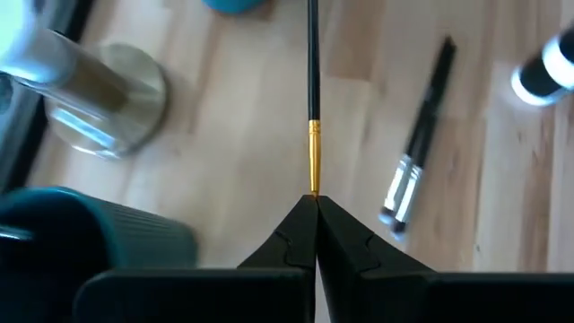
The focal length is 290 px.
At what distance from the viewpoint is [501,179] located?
20.3 centimetres

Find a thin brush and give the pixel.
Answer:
(313, 100)

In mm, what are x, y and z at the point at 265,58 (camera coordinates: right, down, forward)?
(-20, -90, 248)

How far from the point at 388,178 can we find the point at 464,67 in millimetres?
106

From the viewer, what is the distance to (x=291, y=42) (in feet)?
0.812

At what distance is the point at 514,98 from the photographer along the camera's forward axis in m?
0.213

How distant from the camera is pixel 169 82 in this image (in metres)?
0.255

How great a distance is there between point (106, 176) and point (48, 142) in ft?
0.227

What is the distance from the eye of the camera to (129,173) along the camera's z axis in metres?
0.243

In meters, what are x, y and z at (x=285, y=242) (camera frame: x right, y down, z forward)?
(-0.001, 0.019, 0.070)

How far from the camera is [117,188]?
0.241 m

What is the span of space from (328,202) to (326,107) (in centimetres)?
14.5

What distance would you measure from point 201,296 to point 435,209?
20.6 cm

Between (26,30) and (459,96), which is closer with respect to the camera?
(26,30)

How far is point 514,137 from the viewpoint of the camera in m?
0.208

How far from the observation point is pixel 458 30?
0.230 meters

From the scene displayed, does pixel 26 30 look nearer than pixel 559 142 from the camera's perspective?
Yes

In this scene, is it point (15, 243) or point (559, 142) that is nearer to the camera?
point (15, 243)
